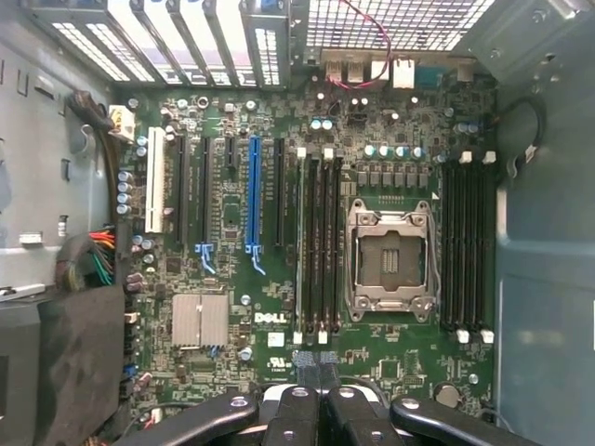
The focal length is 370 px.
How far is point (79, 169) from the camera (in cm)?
26.7
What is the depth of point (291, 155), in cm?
31.4
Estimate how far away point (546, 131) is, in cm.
25.8
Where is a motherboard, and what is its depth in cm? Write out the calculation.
Pixel: (284, 213)
Opposite edges: (132, 241), (441, 242)
Apparent span = √((441 - 132)² + (242 - 241)²) = 309 px
Real span ≈ 26.1 cm
Distance from the camera = focal length · real span / apparent span = 370 · 26.1 / 309 = 31.3 cm
